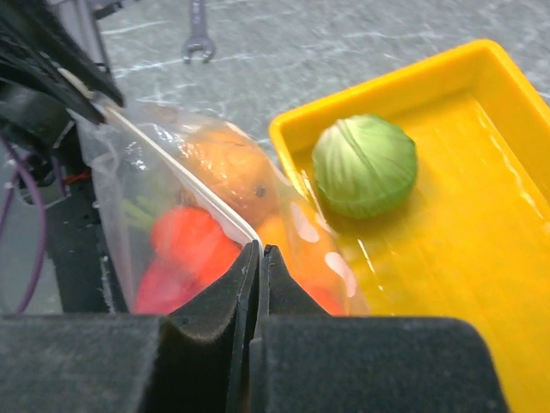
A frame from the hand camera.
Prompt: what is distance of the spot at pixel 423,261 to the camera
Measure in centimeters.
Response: 36.4 centimeters

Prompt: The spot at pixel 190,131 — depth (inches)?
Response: 8.7 inches

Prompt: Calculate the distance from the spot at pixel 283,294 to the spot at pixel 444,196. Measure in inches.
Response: 13.4 inches

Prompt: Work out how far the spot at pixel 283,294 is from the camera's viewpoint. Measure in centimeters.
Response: 9.2 centimeters

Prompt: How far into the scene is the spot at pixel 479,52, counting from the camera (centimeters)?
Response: 37.2 centimeters

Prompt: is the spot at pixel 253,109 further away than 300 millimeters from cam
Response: Yes

